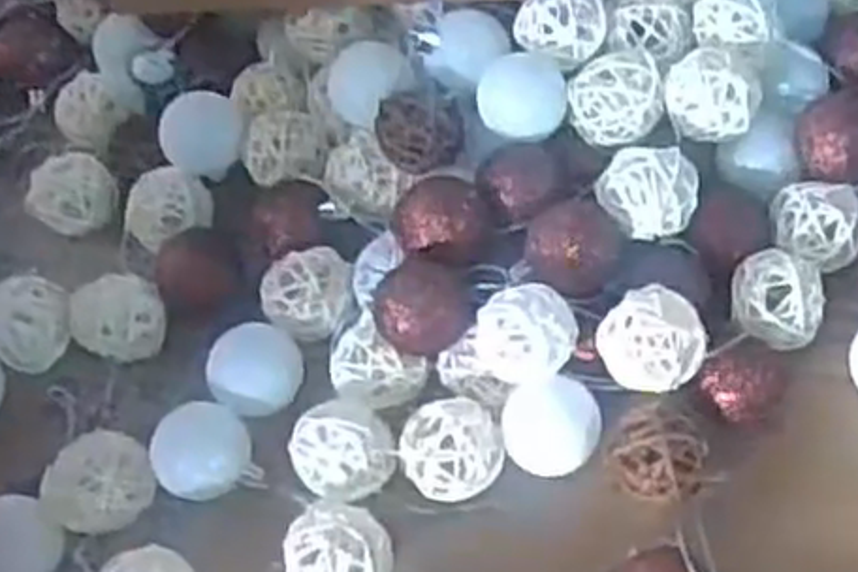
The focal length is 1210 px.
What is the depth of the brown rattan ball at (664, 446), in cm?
46.0
